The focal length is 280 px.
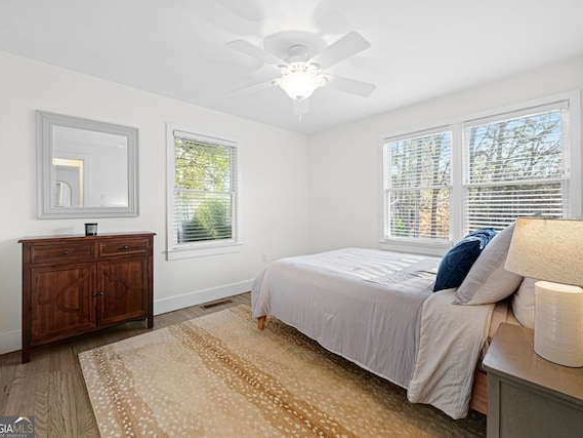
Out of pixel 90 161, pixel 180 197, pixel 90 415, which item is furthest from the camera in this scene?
pixel 180 197

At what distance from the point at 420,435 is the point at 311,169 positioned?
406cm

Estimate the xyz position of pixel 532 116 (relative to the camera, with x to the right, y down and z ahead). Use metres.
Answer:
(2.40, -1.02, 2.75)

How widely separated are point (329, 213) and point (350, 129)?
1.37 m

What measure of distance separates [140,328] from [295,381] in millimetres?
1818

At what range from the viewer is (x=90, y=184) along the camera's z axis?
2.86m

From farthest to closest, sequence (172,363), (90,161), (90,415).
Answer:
(90,161), (172,363), (90,415)

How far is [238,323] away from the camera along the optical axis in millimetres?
2991

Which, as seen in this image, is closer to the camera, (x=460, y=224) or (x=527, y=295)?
(x=527, y=295)

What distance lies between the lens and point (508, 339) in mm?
1240

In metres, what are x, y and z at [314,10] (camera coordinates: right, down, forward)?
(0.15, -1.40, 1.89)

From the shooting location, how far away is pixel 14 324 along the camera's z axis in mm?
2509

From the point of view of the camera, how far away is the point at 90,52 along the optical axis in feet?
8.04

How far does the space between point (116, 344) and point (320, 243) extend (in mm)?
3176

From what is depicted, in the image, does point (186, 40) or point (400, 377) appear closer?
point (400, 377)

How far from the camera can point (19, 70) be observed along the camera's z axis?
2.52 m

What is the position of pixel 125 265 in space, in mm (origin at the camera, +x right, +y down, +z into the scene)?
(-1589, 443, 2738)

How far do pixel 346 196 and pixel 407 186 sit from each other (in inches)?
37.7

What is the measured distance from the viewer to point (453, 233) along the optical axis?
3280 millimetres

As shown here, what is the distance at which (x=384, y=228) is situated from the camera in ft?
12.9

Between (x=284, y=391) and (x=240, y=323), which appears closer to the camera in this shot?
(x=284, y=391)

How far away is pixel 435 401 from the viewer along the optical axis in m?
1.52

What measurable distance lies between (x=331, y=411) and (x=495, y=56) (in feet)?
10.2
